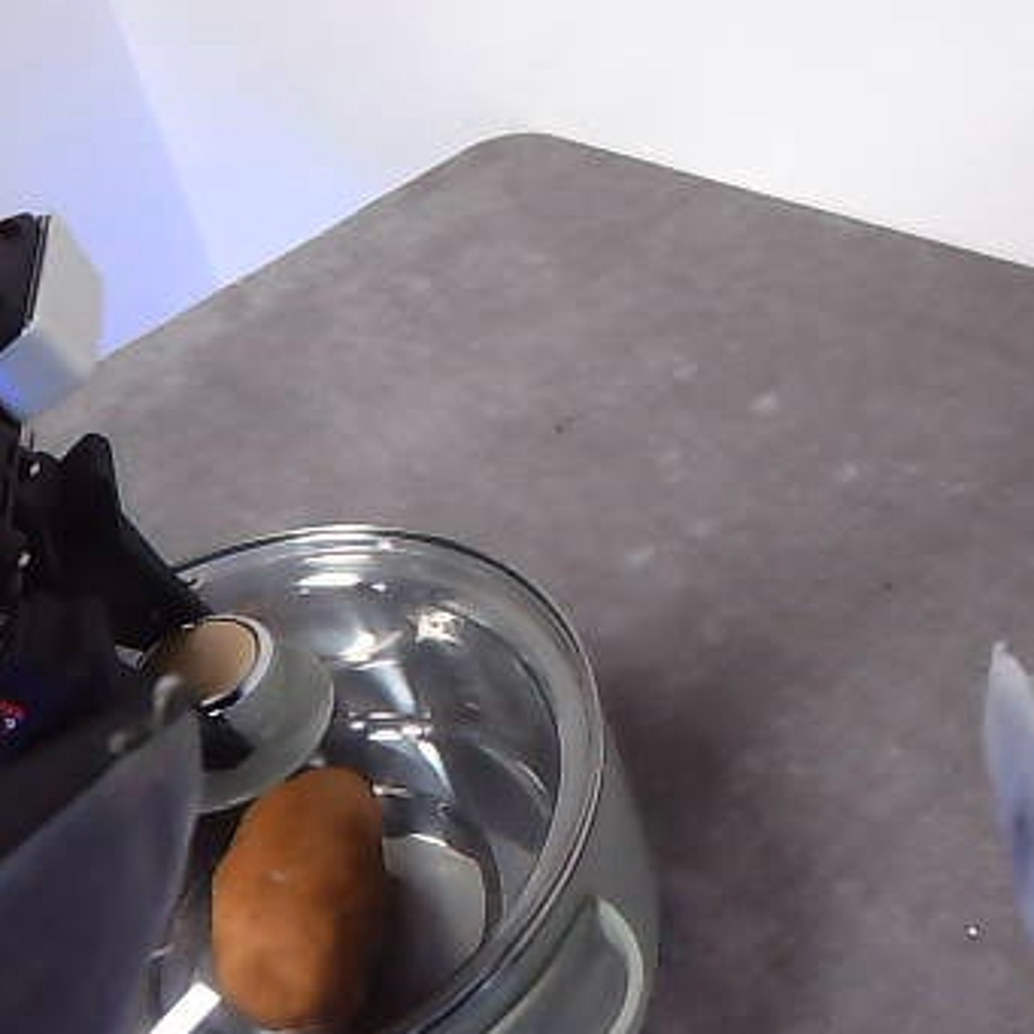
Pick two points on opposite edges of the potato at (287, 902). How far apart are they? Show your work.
True size ≈ 5.8 cm
Edge pixels: (213, 902), (386, 902)
Size in the image = 386 − 213 = 173 px
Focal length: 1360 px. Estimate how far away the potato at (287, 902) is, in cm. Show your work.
Distance = focal length × true size / size in the image = 1360 × 5.8 / 173 = 45.6 cm
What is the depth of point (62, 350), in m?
0.334
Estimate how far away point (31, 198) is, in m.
1.445
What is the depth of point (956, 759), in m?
0.583
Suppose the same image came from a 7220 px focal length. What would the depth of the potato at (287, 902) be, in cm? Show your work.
Distance = focal length × true size / size in the image = 7220 × 5.8 / 173 = 242.1 cm
